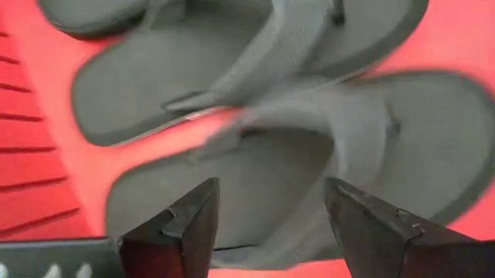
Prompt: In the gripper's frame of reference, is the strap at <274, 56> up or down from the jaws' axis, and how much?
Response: up: 5.2 cm

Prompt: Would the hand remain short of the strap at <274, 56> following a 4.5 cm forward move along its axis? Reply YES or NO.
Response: YES

